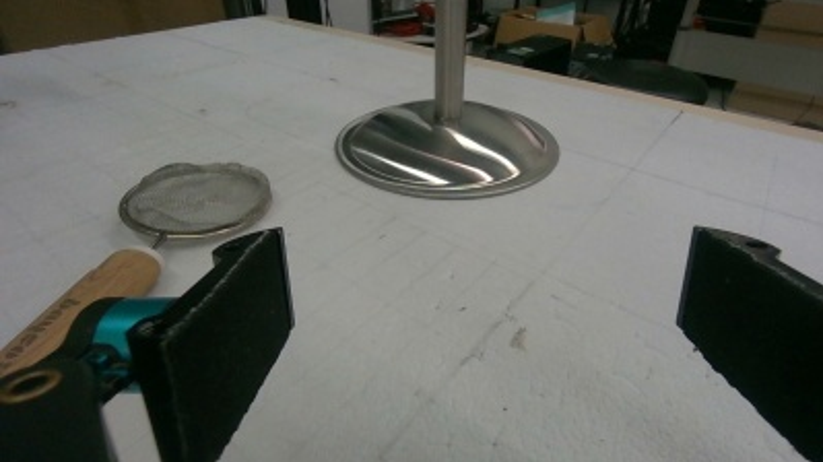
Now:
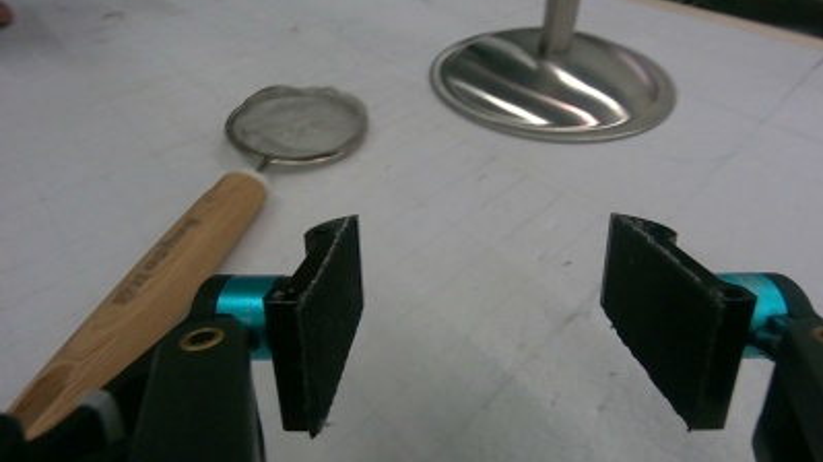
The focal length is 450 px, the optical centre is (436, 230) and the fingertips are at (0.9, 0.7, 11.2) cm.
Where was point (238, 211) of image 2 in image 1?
[124, 288]
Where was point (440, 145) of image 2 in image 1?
[342, 209]
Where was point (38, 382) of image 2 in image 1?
out of view
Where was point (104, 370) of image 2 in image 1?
out of view
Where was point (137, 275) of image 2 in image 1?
out of view
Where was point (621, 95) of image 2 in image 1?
[512, 153]
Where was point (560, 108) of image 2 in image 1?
[457, 168]
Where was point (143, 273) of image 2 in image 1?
[4, 361]
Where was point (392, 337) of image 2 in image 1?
[290, 397]
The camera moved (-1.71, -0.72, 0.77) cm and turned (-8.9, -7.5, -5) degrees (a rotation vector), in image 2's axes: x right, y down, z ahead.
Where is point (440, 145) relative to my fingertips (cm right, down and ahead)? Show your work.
Same point in image 1: (342, 209)
Lens distortion: small
With the camera's turn undone = (342, 209) rotated by (8.9, 7.5, 5) degrees = (406, 133)
Shift in x = 406 − 440 = -34 px
Pixels from centre = 406 − 436 = -30 px
Depth = (focal length × move right − pixels from centre × move ahead) ÷ shift = (450 × (-1.71) − (-30) × 0.77) ÷ (-34) = (-769.5 − (-23.1)) ÷ (-34) = -746.4 ÷ (-34) = 22.0 cm
Right of the camera = (x − centre x) × depth ÷ focal length = (440 − 436) × 22.0 ÷ 450 = 0.2 cm
Down from the camera = (y − centre y) × depth ÷ focal length = (145 − 230) × 22.0 ÷ 450 = -4.2 cm
From the fingertips = (right, down, depth) − fingertips = (0.2, -4.2, 22.0) − (0.9, 0.7, 11.2) = (-0.7, -4.9, 10.8) cm
Between the fingers? no
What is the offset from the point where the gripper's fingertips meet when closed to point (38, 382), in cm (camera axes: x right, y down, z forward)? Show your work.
Same point in image 1: out of view, so can't triangulate
Depth ≈ 10.1 cm
Right of the camera = (x − centre x) × depth ÷ focal length = (38 − 436) × 10.1 ÷ 450 = -8.9 cm
Down from the camera = (y − centre y) × depth ÷ focal length = (382 − 230) × 10.1 ÷ 450 = 3.4 cm
From the fingertips = (right, down, depth) − fingertips = (-8.9, 3.4, 10.1) − (0.9, 0.7, 11.2) = (-9.8, 2.7, -1.1) cm
Between the fingers? no
